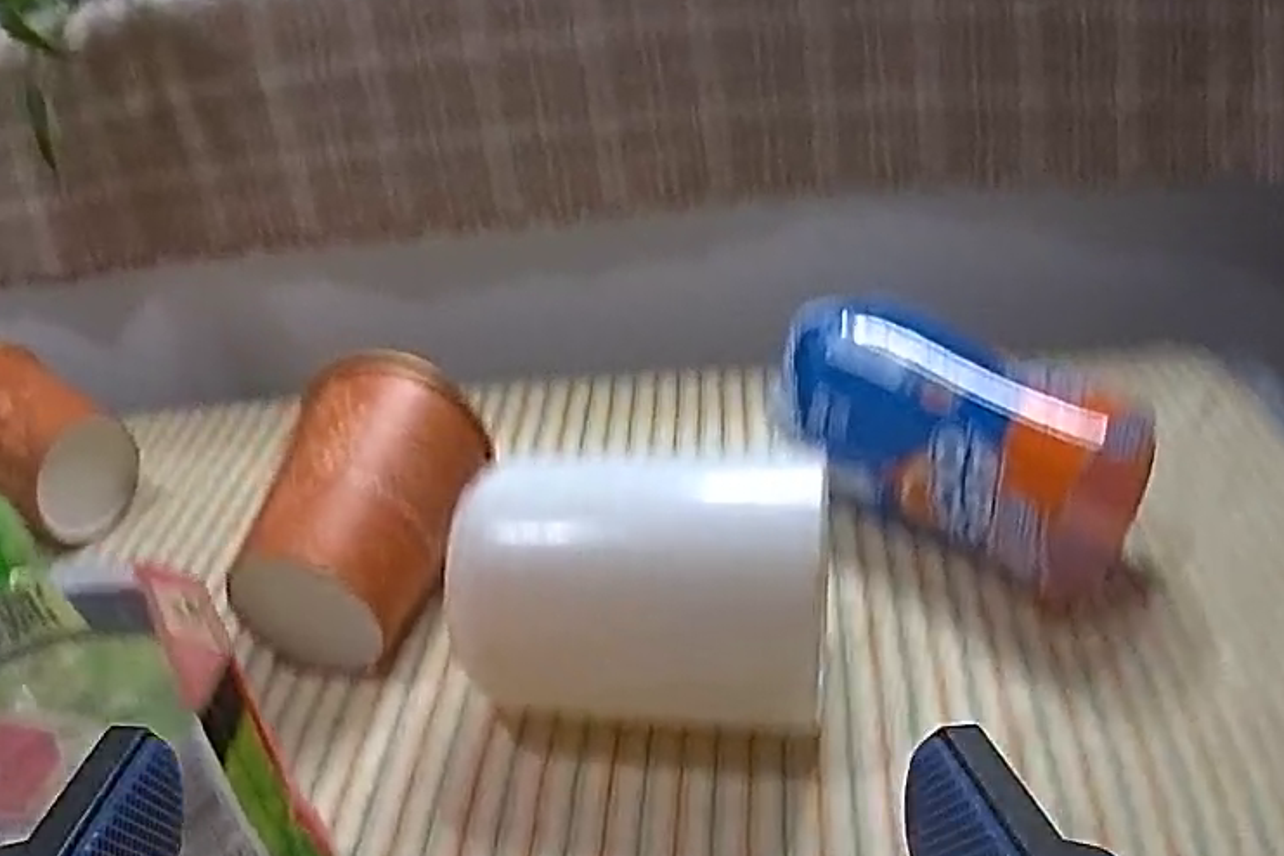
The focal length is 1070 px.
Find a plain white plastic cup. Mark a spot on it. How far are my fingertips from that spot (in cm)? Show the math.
Where the fingertips would meet: at (549, 743), depth ≈ 12.9 cm
Plain white plastic cup: at (607, 584), depth ≈ 25.6 cm
Ahead = object depth − fingertip depth = 25.6 − 12.9 = 12.7 cm
Right of the fingertips ≈ 1.5 cm
Down from the fingertips ≈ -0.4 cm
Straight-line distance = √(ahead² + right² + down²) = √(12.7² + 1.5² + (-0.4)²) = 12.8 cm
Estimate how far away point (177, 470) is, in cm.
44.8
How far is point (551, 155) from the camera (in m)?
0.460
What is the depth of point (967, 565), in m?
0.328
